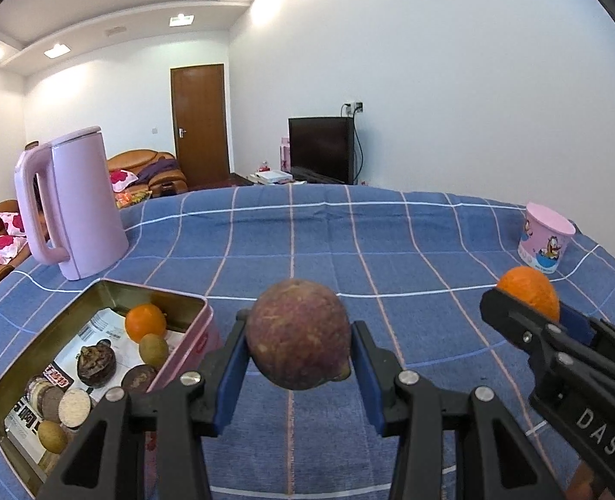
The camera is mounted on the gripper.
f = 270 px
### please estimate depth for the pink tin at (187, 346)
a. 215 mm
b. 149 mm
b. 149 mm

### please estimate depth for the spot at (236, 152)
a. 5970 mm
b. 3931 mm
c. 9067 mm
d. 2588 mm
b. 3931 mm

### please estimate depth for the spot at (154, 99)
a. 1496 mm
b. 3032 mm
b. 3032 mm

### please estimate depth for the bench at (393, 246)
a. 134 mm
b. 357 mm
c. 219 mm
b. 357 mm

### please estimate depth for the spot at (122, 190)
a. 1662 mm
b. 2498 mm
b. 2498 mm

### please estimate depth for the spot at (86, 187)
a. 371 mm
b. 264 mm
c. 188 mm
b. 264 mm

